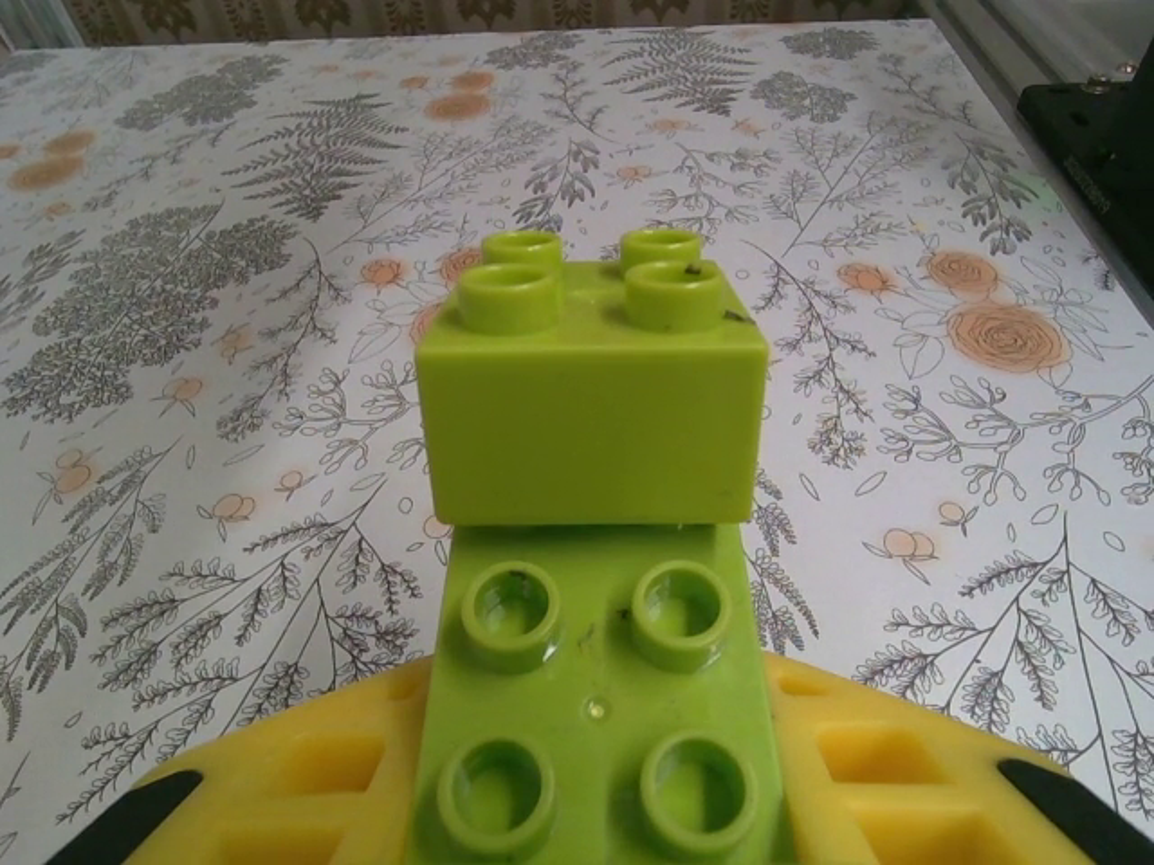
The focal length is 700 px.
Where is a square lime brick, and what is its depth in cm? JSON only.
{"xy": [592, 408], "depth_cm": 6.5}
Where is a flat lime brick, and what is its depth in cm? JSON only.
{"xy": [595, 721], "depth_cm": 6.1}
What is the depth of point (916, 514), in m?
0.202
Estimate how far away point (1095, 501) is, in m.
0.201
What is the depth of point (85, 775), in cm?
16.6
